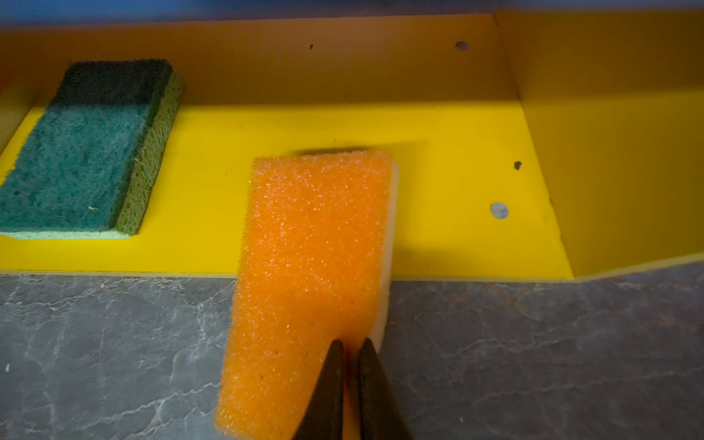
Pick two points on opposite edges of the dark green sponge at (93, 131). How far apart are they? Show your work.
True size ≈ 11.3 cm
Opposite edges: (60, 239), (115, 61)
Size in the image = √((115 - 60)² + (239 - 61)²) = 186 px
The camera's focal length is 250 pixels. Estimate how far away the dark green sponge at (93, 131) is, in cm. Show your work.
Distance from the camera = focal length × true size / size in the image = 250 × 11.3 / 186 = 15.2 cm
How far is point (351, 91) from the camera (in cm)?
17.5
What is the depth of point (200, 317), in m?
0.14
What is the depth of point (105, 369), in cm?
12.9
